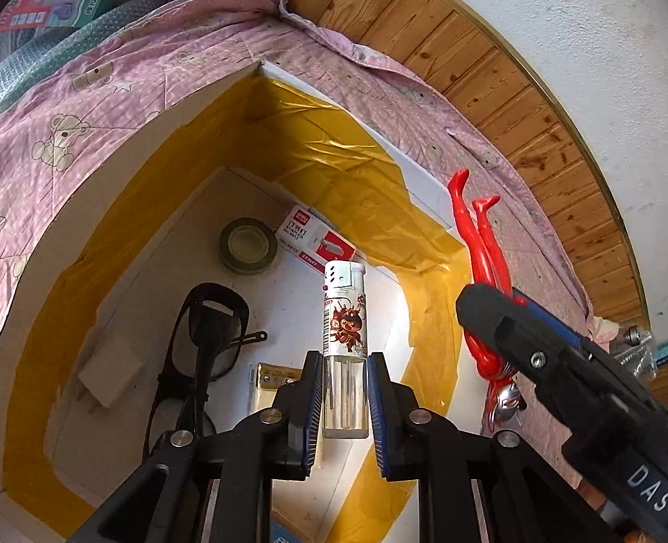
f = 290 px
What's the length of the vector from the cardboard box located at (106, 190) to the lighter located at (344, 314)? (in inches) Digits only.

4.9

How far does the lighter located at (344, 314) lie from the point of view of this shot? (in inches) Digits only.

4.8

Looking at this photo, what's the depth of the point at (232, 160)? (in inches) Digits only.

9.2

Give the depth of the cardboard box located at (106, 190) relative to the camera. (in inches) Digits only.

4.0

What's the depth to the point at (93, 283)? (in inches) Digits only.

4.9

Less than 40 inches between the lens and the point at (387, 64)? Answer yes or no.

Yes

